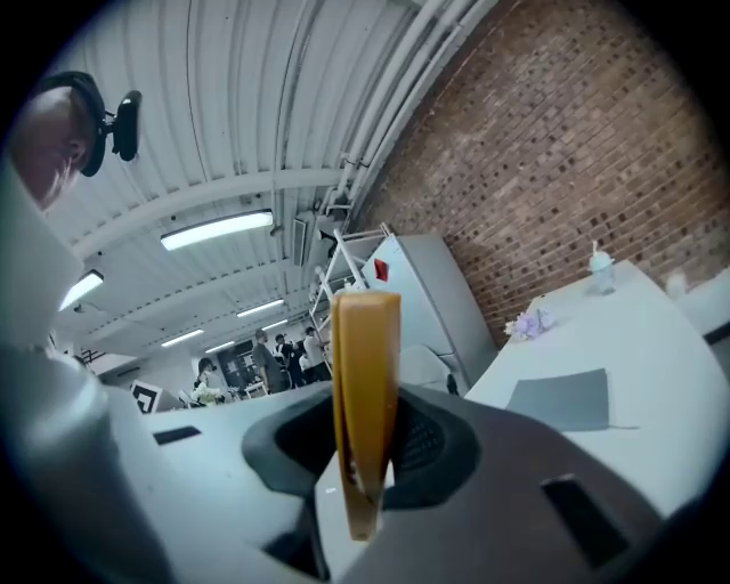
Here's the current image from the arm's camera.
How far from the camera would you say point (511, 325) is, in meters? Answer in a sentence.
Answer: Point (511, 325) lies at roughly 0.525 meters from the camera.
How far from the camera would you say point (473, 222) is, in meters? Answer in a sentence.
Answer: Point (473, 222) lies at roughly 1.156 meters from the camera.
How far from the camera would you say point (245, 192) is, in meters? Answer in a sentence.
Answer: Point (245, 192) lies at roughly 1.395 meters from the camera.
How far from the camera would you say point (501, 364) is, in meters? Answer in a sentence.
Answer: Point (501, 364) lies at roughly 0.479 meters from the camera.
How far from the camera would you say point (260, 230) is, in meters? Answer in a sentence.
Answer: Point (260, 230) lies at roughly 2.239 meters from the camera.
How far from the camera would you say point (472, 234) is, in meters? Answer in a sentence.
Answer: Point (472, 234) lies at roughly 1.194 meters from the camera.
